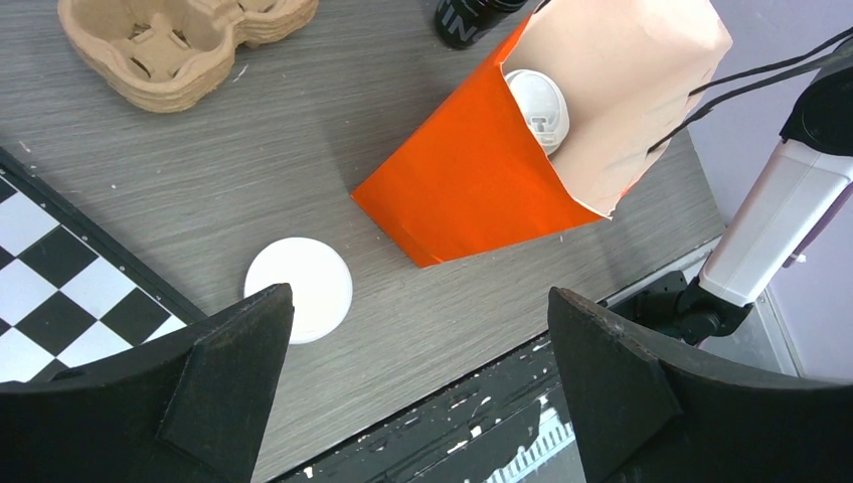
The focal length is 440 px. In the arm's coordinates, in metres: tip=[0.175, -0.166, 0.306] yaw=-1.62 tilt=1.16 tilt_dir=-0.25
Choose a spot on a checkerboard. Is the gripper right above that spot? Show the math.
Checkerboard: at (87, 304)
Where the gripper would land: (290, 330)
Error right in the picture ≈ -0.156 m
Error up in the picture ≈ 0.014 m
Picture right, in the arm's axes = (cos(yaw), sin(yaw)) = (cos(-1.62), sin(-1.62)) = (-0.049, -0.999)
Picture up, in the arm's axes = (-sin(yaw), cos(yaw)) = (0.999, -0.049)
Move = error right × picture right + error up × picture up = -0.156 × (-0.049, -0.999) + 0.014 × (0.999, -0.049) = (0.022, 0.155) m
Target = tip + move = (0.175, -0.166) + (0.022, 0.155) = (0.197, -0.011) m
Length of the move = √(0.022² + 0.155²) = 0.157 m
Lined up (within 0.02 m)? 0.157 ≥ 0.02, so no
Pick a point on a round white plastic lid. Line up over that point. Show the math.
Round white plastic lid: at (300, 262)
Where the gripper would land: (290, 330)
Error right in the picture ≈ -0.002 m
Error up in the picture ≈ 0.057 m
Picture right, in the arm's axes = (cos(yaw), sin(yaw)) = (cos(-1.62), sin(-1.62)) = (-0.049, -0.999)
Picture up, in the arm's axes = (-sin(yaw), cos(yaw)) = (0.999, -0.049)
Move = error right × picture right + error up × picture up = -0.002 × (-0.049, -0.999) + 0.057 × (0.999, -0.049) = (0.057, -0.001) m
Target = tip + move = (0.175, -0.166) + (0.057, -0.001) = (0.232, -0.167) m
Length of the move = √(0.057² + (-0.001)²) = 0.057 m
Lined up already (within 0.02 m)? 0.057 ≥ 0.02, so no
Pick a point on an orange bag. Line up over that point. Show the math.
Orange bag: at (469, 193)
Where the gripper would land: (290, 330)
Error right in the picture ≈ 0.095 m
Error up in the picture ≈ 0.093 m
Picture right, in the arm's axes = (cos(yaw), sin(yaw)) = (cos(-1.62), sin(-1.62)) = (-0.049, -0.999)
Picture up, in the arm's axes = (-sin(yaw), cos(yaw)) = (0.999, -0.049)
Move = error right × picture right + error up × picture up = 0.095 × (-0.049, -0.999) + 0.093 × (0.999, -0.049) = (0.088, -0.099) m
Target = tip + move = (0.175, -0.166) + (0.088, -0.099) = (0.263, -0.265) m
Length of the move = √(0.088² + (-0.099)²) = 0.132 m
Lined up already (within 0.02 m)? 0.132 ≥ 0.02, so no
